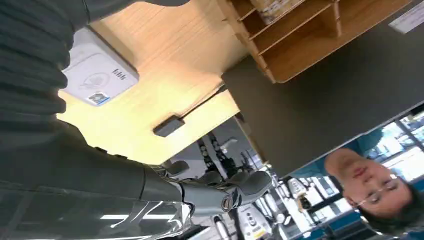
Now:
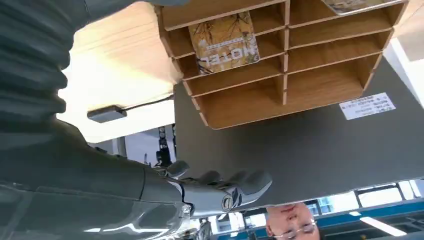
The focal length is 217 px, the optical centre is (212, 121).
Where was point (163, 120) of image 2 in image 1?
[215, 120]
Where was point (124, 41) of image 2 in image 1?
[179, 41]
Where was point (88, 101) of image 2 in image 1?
[154, 115]
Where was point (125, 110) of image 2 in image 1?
[184, 117]
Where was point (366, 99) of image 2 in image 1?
[418, 6]
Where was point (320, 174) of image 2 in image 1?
[400, 88]
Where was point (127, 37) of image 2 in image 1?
[181, 36]
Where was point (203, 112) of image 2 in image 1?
[269, 68]
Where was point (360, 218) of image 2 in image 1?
out of view
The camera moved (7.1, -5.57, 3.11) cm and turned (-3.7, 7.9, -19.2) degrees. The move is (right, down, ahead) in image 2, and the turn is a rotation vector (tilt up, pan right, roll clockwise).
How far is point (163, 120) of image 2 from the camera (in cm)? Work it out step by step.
Same point in image 1: (215, 120)
Lens distortion: small
Without the rotation = (215, 120) rotated by (3.7, -7.9, 19.2) degrees = (188, 102)
Shift in x = 188 - 163 = 25 px
Pixels from centre = 188 - 212 = -24 px
Depth = (focal length * move right - pixels from centre * move ahead) / shift = (217 * 7.1 - (-24) * 3.11) / 25 = (1540.7 - (-74.64)) / 25 = 1615.34 / 25 = 64.6 cm
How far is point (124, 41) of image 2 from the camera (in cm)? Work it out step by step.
Same point in image 1: (179, 41)
Lens distortion: small
Without the rotation = (179, 41) rotated by (3.7, -7.9, 19.2) degrees = (179, 11)
Shift in x = 179 - 124 = 55 px
Pixels from centre = 179 - 212 = -33 px
Depth = (focal length * move right - pixels from centre * move ahead) / shift = (217 * 7.1 - (-33) * 3.11) / 55 = (1540.7 - (-102.63)) / 55 = 1643.33 / 55 = 29.9 cm
